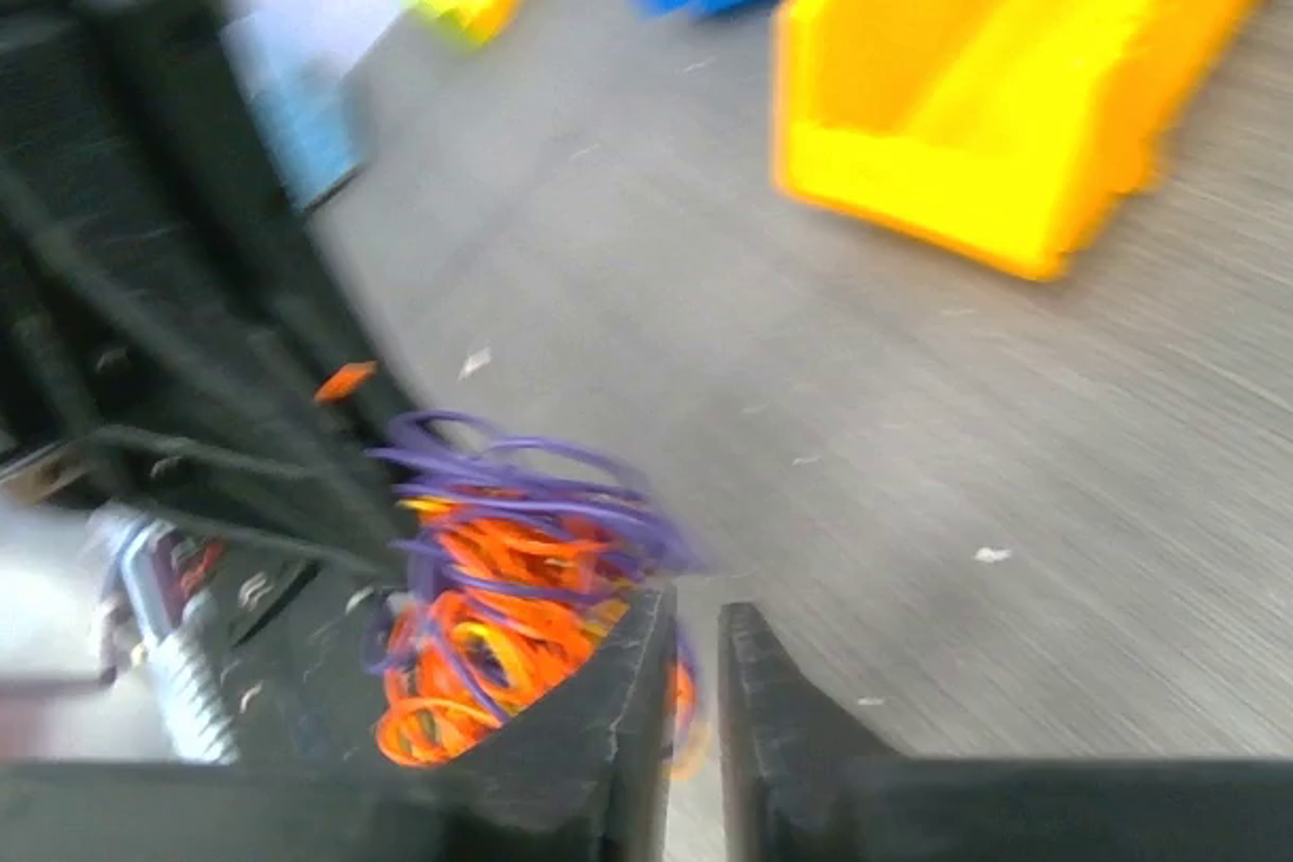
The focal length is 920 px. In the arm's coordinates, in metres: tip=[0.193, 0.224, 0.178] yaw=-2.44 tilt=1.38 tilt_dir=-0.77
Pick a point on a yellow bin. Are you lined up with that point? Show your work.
Yellow bin: at (977, 115)
Spot straight below the gripper: (950, 785)
Offset right in the image ≈ 0.045 m
Offset up in the image ≈ 0.255 m
Image right, in the arm's axes = (cos(yaw), sin(yaw)) = (cos(-2.44), sin(-2.44)) = (-0.764, -0.645)
Image up, in the arm's axes = (-sin(yaw), cos(yaw)) = (0.645, -0.764)
Move = offset right × image right + offset up × image up = 0.045 × (-0.764, -0.645) + 0.255 × (0.645, -0.764) = (0.130, -0.224) m
Goal = tip + move = (0.193, 0.224) + (0.130, -0.224) = (0.323, 0.000) m
Length of the move = √(0.130² + (-0.224)²) = 0.259 m
Lined up (within 0.02 m)? 0.259 ≥ 0.02, so no
